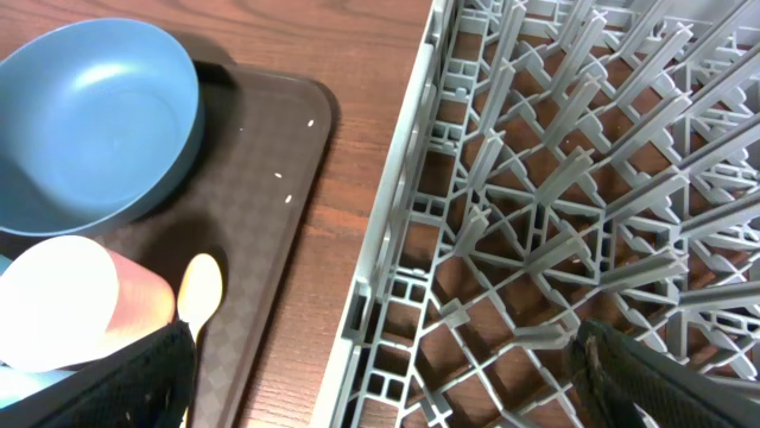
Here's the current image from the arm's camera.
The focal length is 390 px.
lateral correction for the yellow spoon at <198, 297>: left by 137 millimeters
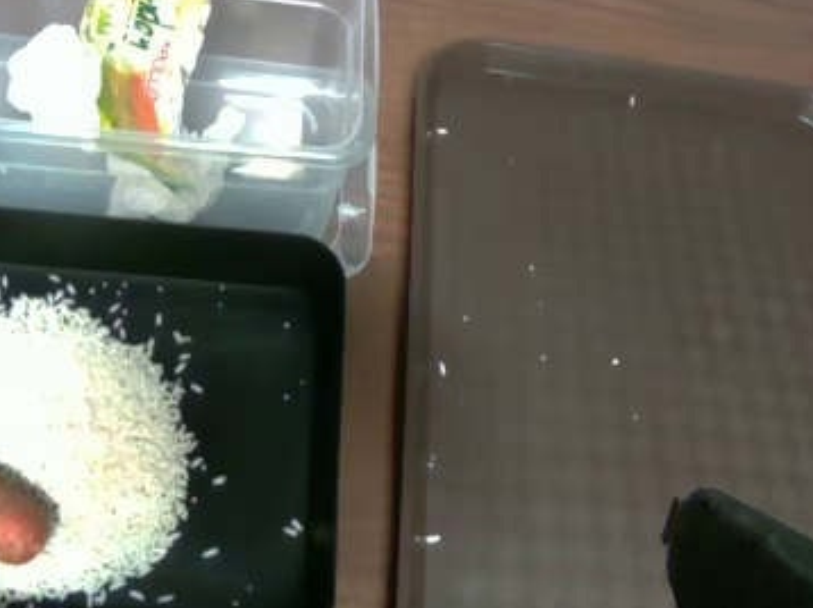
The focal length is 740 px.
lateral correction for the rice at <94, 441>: left by 105 millimeters
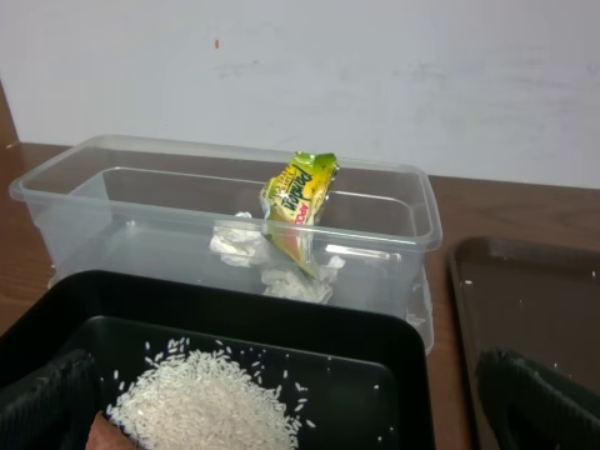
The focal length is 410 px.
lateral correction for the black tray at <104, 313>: left by 150 millimeters
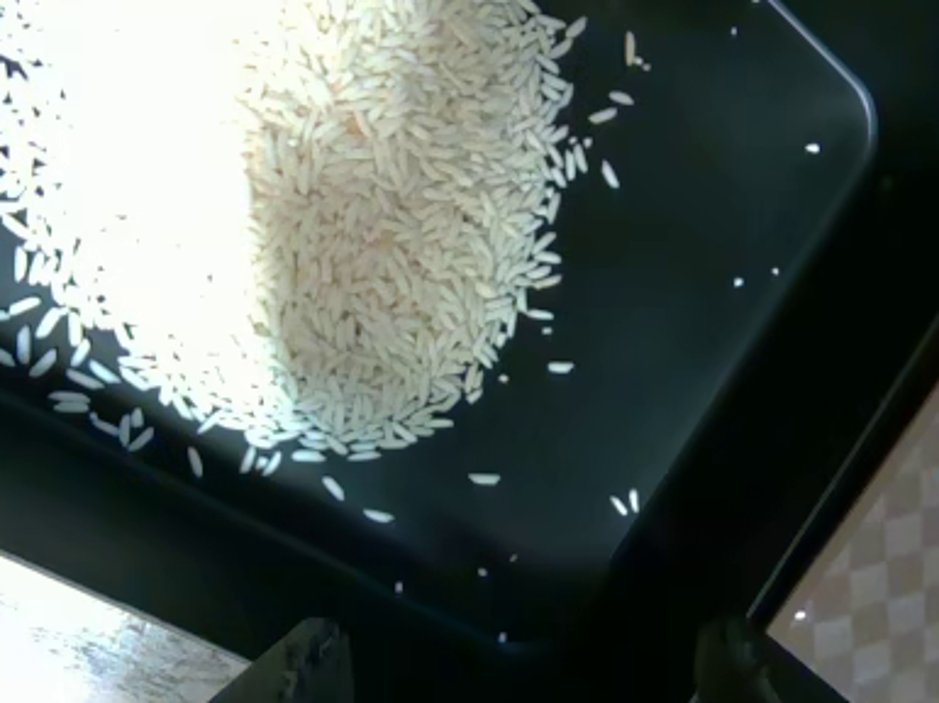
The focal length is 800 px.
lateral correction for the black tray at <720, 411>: right by 52 millimeters
